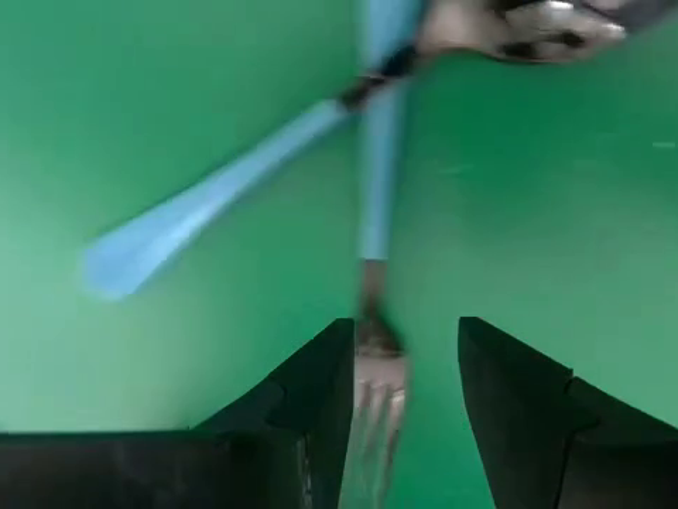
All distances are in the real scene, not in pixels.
Measured point to point, pixel (x=428, y=62) and pixel (x=168, y=246) are 94 mm apart.
The distance from the camera to pixel (x=386, y=301) is 137 mm.
The depth of pixel (x=428, y=62) is 101 mm.
The z-distance from the camera to pixel (x=567, y=38) is 88 mm.
Pixel (x=373, y=443) appears at a camera distance of 167 mm.
